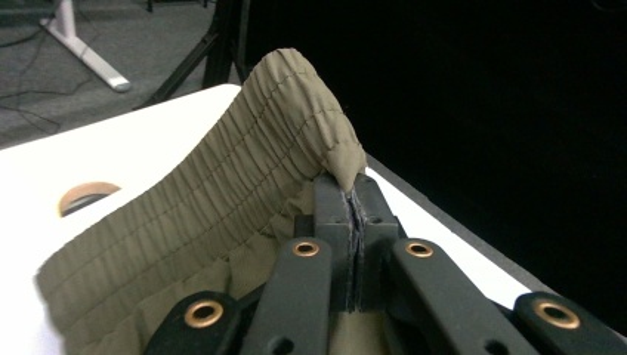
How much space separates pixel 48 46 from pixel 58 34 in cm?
7.2

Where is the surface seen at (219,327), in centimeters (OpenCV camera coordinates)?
(-1.6, 2.5, 5.3)

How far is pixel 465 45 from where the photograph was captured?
76.0cm

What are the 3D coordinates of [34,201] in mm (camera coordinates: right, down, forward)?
(-214, 19, 245)

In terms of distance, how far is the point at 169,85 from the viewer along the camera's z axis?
49.79 inches

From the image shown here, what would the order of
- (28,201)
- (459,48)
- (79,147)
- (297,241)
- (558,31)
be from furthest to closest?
1. (459,48)
2. (558,31)
3. (79,147)
4. (28,201)
5. (297,241)

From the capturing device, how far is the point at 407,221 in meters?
0.36

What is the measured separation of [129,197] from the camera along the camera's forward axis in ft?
0.84

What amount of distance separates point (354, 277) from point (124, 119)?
33.5 centimetres

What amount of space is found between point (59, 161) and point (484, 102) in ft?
2.71

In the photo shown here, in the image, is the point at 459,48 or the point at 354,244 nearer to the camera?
the point at 354,244

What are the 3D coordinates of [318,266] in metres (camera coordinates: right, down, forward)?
(0.001, 0.018, 0.066)

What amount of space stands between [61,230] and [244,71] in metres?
1.11

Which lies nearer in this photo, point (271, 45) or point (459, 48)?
point (459, 48)

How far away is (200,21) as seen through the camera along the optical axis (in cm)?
192.0

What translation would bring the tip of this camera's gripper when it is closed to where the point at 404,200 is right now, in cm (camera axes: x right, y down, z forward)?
(9.9, 2.0, 27.0)

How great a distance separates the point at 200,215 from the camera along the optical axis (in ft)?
0.51

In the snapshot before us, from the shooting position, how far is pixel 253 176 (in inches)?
5.69

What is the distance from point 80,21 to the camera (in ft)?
4.86

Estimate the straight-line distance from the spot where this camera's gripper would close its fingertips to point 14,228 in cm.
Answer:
25.2

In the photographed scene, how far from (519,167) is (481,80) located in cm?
23.0

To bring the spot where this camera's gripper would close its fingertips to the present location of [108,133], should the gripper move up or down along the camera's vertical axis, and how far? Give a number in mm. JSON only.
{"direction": "up", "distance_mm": 51}

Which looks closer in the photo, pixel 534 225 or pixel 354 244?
pixel 354 244

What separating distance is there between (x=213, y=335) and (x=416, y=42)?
90.4 cm

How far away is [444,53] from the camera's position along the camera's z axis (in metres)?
0.80

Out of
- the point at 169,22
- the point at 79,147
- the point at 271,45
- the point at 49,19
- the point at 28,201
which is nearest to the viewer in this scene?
the point at 28,201

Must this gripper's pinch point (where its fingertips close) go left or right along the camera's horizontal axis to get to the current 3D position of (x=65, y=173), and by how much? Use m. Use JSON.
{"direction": "left", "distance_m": 0.219}
